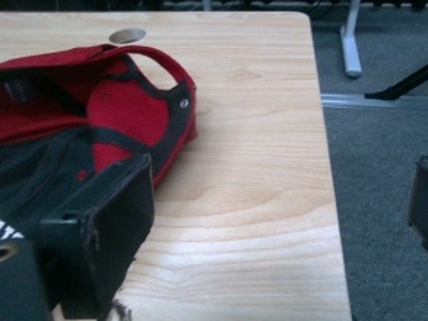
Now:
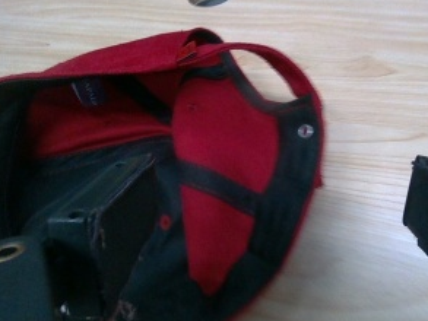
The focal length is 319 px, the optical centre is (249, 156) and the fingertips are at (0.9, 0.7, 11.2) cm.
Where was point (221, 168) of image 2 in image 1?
[124, 132]
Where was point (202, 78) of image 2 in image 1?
[112, 79]
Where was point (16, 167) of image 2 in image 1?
out of view
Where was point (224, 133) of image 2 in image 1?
[128, 113]
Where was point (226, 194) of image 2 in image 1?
[129, 150]
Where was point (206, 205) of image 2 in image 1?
[114, 158]
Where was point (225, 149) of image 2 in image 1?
[129, 122]
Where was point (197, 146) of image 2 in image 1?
[106, 119]
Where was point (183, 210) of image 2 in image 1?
[94, 161]
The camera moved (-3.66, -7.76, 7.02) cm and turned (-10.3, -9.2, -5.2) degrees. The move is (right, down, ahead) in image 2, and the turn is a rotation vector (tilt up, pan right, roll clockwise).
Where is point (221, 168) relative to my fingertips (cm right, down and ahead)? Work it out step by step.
In image 1: (124, 132)
Lens distortion: small
With the camera's turn undone = (124, 132) rotated by (10.3, 9.2, 5.2) degrees = (182, 67)
Disparity in y = 67 - 168 = -101 px
Pixels from centre = 67 - 156 = -89 px
Depth = (focal length * move down - pixels from centre * move ahead) / disparity = (319 * (-7.76) - (-89) * 7.02) / (-101) = (-2475.44 - (-624.78)) / (-101) = -1850.66 / (-101) = 18.3 cm
Right of the camera = (x - centre x) * depth / focal length = (221 - 249) * 18.3 / 319 = -1.6 cm
Down from the camera = (y - centre y) * depth / focal length = (168 - 156) * 18.3 / 319 = 0.7 cm
From the fingertips = (right, down, depth) - fingertips = (-1.6, 0.7, 18.3) - (0.9, 0.7, 11.2) = (-2.5, 0.0, 7.1) cm
Would closing now pinch that exact spot? no
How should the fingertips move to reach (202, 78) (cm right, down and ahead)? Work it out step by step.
In image 1: (112, 79)
Lens distortion: small
With the camera's turn undone = (112, 79) rotated by (10.3, 9.2, 5.2) degrees = (173, 11)
Disparity in y = 11 - 78 = -67 px
Pixels from centre = 11 - 156 = -145 px
Depth = (focal length * move down - pixels from centre * move ahead) / disparity = (319 * (-7.76) - (-145) * 7.02) / (-67) = (-2475.44 - (-1017.9)) / (-67) = -1457.54 / (-67) = 21.8 cm
Right of the camera = (x - centre x) * depth / focal length = (202 - 249) * 21.8 / 319 = -3.2 cm
Down from the camera = (y - centre y) * depth / focal length = (78 - 156) * 21.8 / 319 = -5.3 cm
From the fingertips = (right, down, depth) - fingertips = (-3.2, -5.3, 21.8) - (0.9, 0.7, 11.2) = (-4.1, -6.0, 10.6) cm
Would closing now pinch that exact spot? no
